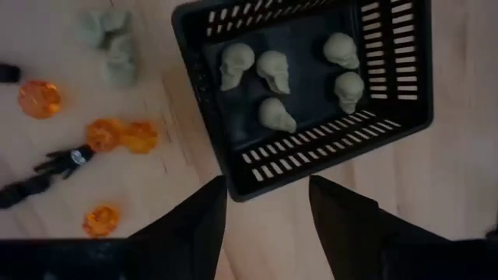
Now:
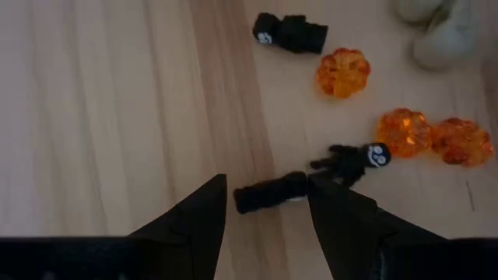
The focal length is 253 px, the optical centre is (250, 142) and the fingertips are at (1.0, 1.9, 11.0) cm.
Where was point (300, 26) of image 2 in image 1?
out of view
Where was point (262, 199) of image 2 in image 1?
[3, 200]
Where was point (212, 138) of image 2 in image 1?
out of view
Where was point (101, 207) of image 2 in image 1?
out of view
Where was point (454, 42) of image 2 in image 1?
[109, 78]
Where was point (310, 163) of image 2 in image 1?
[34, 169]
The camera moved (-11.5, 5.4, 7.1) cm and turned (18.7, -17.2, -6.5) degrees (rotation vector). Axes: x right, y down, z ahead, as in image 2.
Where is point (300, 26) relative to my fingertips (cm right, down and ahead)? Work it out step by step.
In image 1: out of view, so can't triangulate
Depth by eye ~ 11.4 cm
Right of the camera = (x - centre x) * depth / focal length = (300 - 250) * 11.4 / 253 = 2.3 cm
Down from the camera = (y - centre y) * depth / focal length = (26 - 142) * 11.4 / 253 = -5.2 cm
Offset = (right, down, depth) - fingertips = (2.3, -5.2, 11.4) - (1.0, 1.9, 11.0) = (1.3, -7.1, 0.4) cm
Is that point where the fingertips would close? no
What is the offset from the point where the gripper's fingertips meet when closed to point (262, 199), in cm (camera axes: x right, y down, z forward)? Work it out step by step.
In image 1: (3, 200)
Lens distortion: small
Without the rotation = (3, 200) rotated by (-18.7, 17.2, 6.5) degrees = (96, 251)
Disparity in x = 96 - 262 = -166 px
Pixels from centre = 96 - 250 = -154 px
Depth = (focal length * move right - pixels from centre * move ahead) / disparity = (253 * (-11.5) - (-154) * 7.1) / (-166) = (-2909.5 - (-1093.4)) / (-166) = -1816.1 / (-166) = 10.9 cm
Right of the camera = (x - centre x) * depth / focal length = (262 - 250) * 10.9 / 253 = 0.5 cm
Down from the camera = (y - centre y) * depth / focal length = (199 - 142) * 10.9 / 253 = 2.5 cm
Offset = (right, down, depth) - fingertips = (0.5, 2.5, 10.9) - (1.0, 1.9, 11.0) = (-0.5, 0.6, -0.1) cm
Is that point where the fingertips would close? yes
